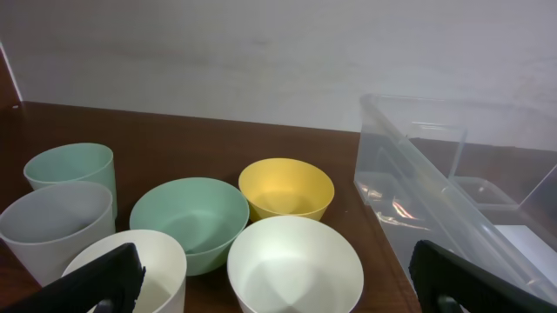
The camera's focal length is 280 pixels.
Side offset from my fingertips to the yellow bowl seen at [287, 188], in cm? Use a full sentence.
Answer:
The off-center distance of the yellow bowl seen at [287, 188] from the gripper centerline is 1.2 centimeters right.
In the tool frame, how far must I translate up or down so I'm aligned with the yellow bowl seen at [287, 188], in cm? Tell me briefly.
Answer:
Move 14.8 centimeters down.
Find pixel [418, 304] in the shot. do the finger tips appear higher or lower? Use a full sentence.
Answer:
In the shot, the finger tips appear higher than pixel [418, 304].
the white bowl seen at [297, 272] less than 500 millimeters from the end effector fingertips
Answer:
yes
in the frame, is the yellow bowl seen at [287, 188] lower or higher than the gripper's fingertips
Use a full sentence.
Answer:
The yellow bowl seen at [287, 188] is higher in the frame.
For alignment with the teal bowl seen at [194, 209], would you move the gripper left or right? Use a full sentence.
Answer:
To line up with the teal bowl seen at [194, 209], the gripper must shift left.
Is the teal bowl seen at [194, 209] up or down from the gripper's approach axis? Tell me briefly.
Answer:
Shift down.
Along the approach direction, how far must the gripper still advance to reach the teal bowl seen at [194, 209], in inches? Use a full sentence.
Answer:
Counting only the direction the gripper points, the teal bowl seen at [194, 209] is ahead of the jaw tips by 8.4 inches.
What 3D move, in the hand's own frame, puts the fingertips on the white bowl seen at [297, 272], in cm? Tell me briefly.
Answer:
Go 1.8 centimeters right, 15.9 centimeters down and 13.5 centimeters forward.
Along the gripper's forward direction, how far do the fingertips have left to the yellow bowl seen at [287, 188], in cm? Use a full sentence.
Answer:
The approach-axis offset between the TCP and the yellow bowl seen at [287, 188] is 27.7 centimeters.
